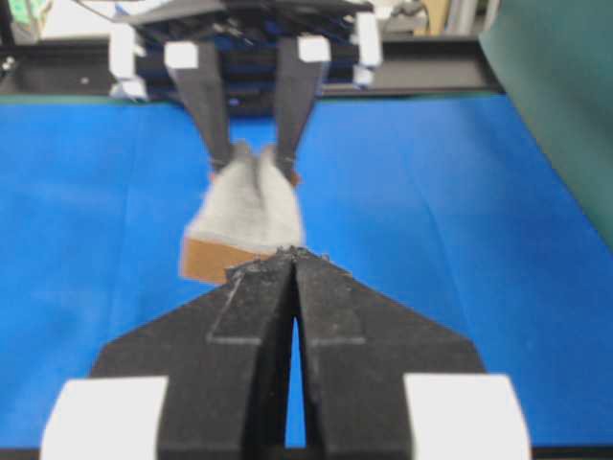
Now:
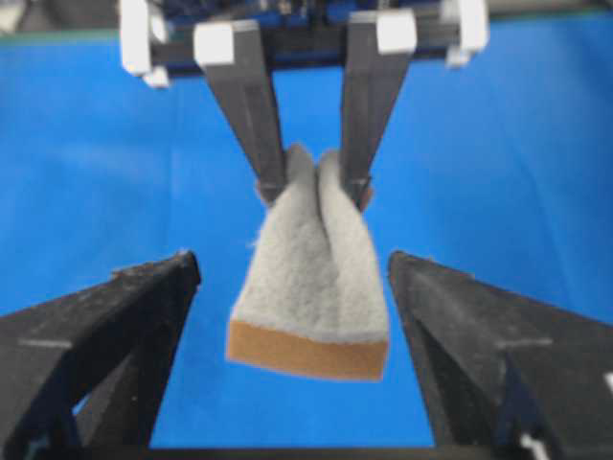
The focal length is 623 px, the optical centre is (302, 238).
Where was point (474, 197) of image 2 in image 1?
[387, 228]
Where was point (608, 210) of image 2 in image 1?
[495, 239]
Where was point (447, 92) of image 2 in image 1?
[368, 152]
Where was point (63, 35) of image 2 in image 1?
[37, 100]
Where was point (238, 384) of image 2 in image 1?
hidden
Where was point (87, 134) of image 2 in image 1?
[56, 175]
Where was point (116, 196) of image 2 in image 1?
[80, 222]
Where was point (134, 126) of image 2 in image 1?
[98, 169]
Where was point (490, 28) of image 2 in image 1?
[404, 107]
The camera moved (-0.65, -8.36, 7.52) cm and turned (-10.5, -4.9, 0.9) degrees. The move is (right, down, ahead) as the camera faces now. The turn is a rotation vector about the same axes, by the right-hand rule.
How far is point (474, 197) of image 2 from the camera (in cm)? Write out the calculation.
In image 1: (387, 228)
Lens distortion: small
Corrected for the turn = (387, 228) rotated by (10.5, 4.9, -0.9) degrees = (443, 109)
Shift in y = 109 - 197 = -88 px
Pixels from centre = 109 - 238 = -129 px
Depth = (focal length * move down - pixels from centre * move ahead) / shift = (623 * (-8.36) - (-129) * 7.52) / (-88) = (-5208.28 - (-970.08)) / (-88) = -4238.2 / (-88) = 48.2 cm
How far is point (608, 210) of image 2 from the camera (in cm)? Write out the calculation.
In image 1: (495, 239)
Lens distortion: small
Corrected for the turn = (495, 239) rotated by (10.5, 4.9, -0.9) degrees = (558, 118)
Shift in y = 118 - 210 = -92 px
Pixels from centre = 118 - 238 = -120 px
Depth = (focal length * move down - pixels from centre * move ahead) / shift = (623 * (-8.36) - (-120) * 7.52) / (-92) = (-5208.28 - (-902.4)) / (-92) = -4305.88 / (-92) = 46.8 cm
